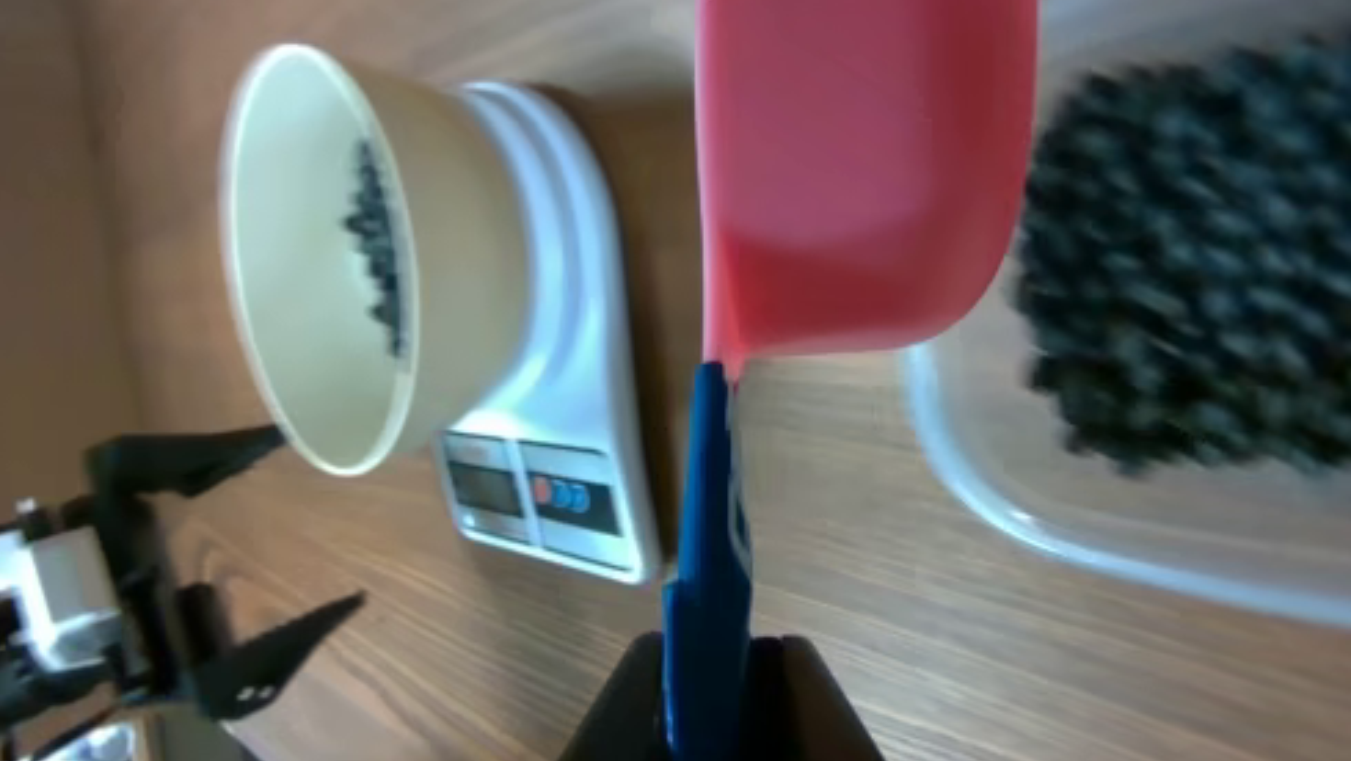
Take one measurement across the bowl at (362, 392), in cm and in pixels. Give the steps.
Actual size ≈ 13.8 cm
Opposite edges: (348, 63), (404, 451)
Size in pixels = √((404 - 348)² + (451 - 63)²) = 392 px
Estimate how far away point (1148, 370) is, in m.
0.203
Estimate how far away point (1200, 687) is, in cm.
24.3
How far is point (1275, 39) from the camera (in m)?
0.171
